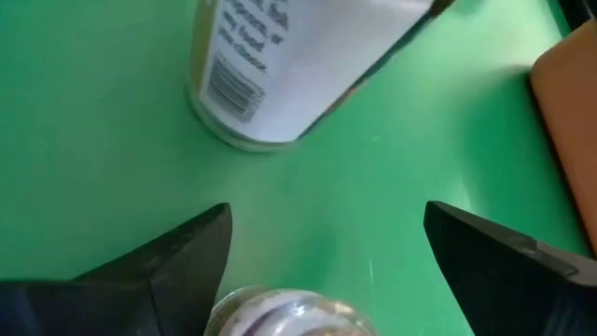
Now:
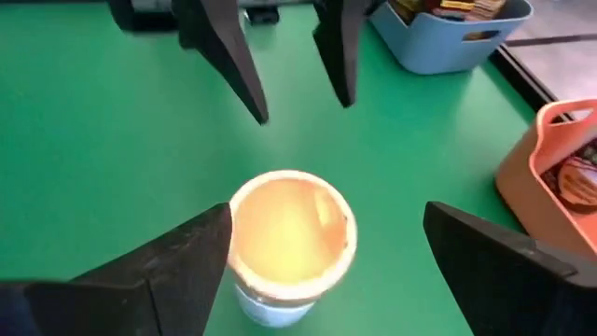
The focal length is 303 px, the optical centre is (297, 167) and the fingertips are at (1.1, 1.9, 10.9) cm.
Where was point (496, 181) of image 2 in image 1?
[528, 77]
